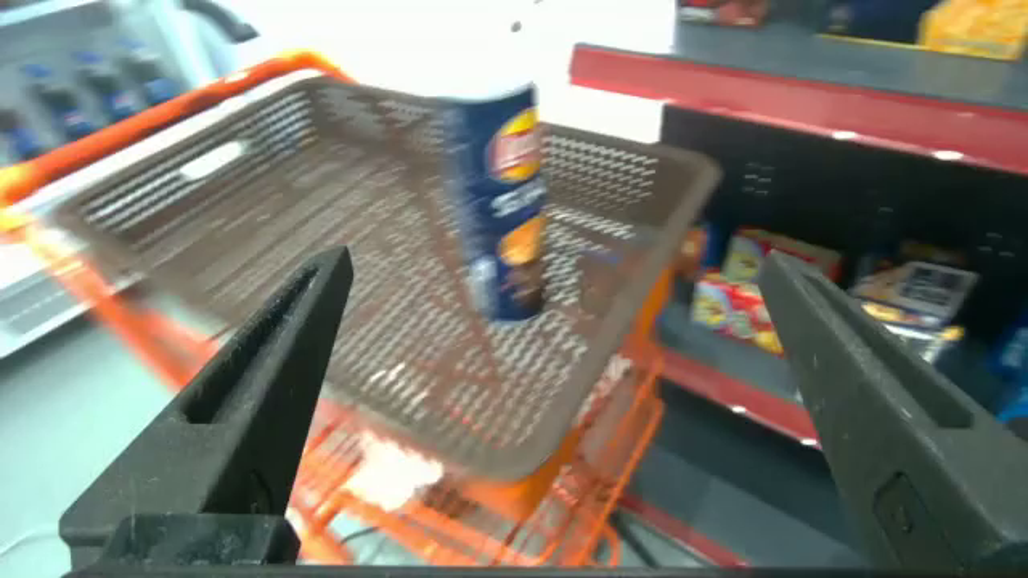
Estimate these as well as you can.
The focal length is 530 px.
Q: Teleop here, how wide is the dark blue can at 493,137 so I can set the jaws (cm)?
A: 5.7
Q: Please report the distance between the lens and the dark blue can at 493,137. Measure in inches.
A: 12.4
